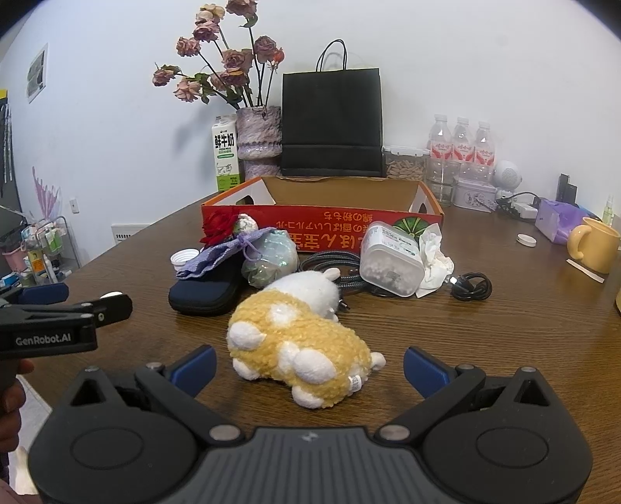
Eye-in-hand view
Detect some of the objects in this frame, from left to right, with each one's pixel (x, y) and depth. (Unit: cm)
- red fabric rose: [218, 226], 33.0 cm
- milk carton: [224, 133], 72.8 cm
- flower vase: [259, 129], 67.5 cm
- yellow white plush toy: [289, 331], 18.1 cm
- red cardboard box: [318, 214], 35.0 cm
- black paper bag: [332, 121], 62.8 cm
- clear plastic container: [391, 261], 27.4 cm
- clear plastic container: [400, 162], 63.0 cm
- crumpled white tissue: [437, 266], 30.2 cm
- clear plastic water bottle: [442, 172], 60.8 cm
- clear plastic container: [442, 178], 60.9 cm
- clear plastic water bottle: [463, 149], 61.4 cm
- clear plastic water bottle: [481, 170], 61.7 cm

